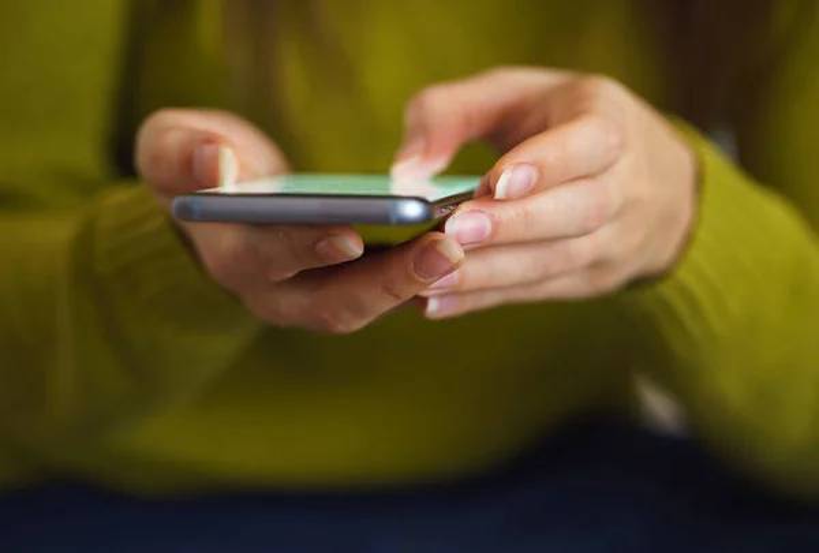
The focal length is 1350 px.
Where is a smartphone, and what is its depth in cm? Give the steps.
Location: (329, 201)
Edge pixels: (174, 206), (474, 193)
Apparent span = √((474 − 174)² + (206 − 193)²) = 300 px
Actual span ≈ 7.8 cm
Depth = focal length × actual span ÷ apparent span = 1350 × 7.8 ÷ 300 = 35.1 cm
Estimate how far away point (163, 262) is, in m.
0.477
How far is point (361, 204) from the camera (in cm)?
34.1
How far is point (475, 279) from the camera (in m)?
0.409
